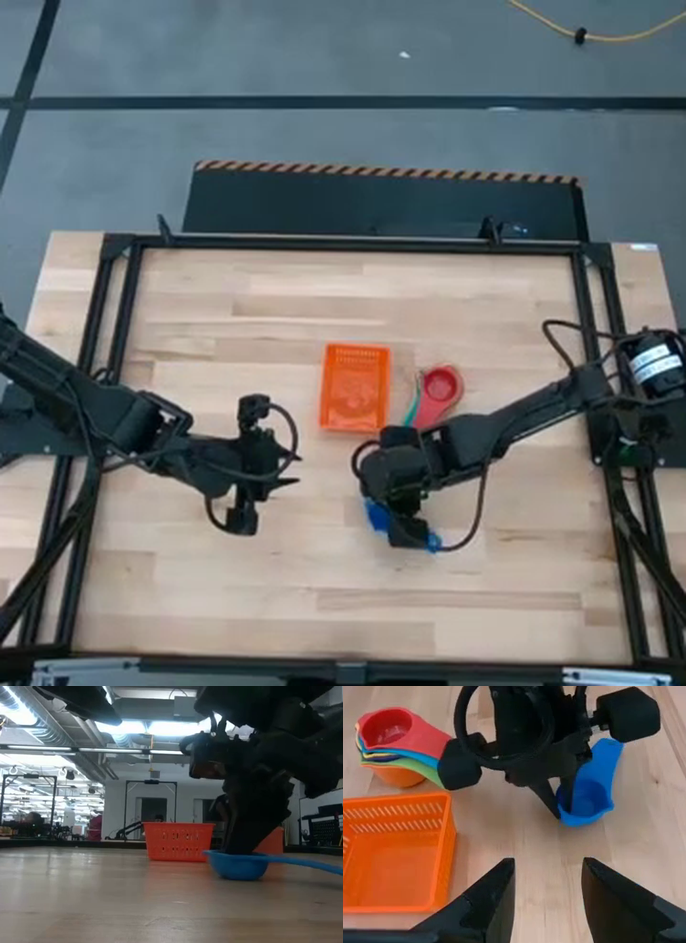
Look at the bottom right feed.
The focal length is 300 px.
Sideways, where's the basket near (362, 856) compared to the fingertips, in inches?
Left: 7.3 in.

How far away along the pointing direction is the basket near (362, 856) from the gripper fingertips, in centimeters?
19.5 cm.

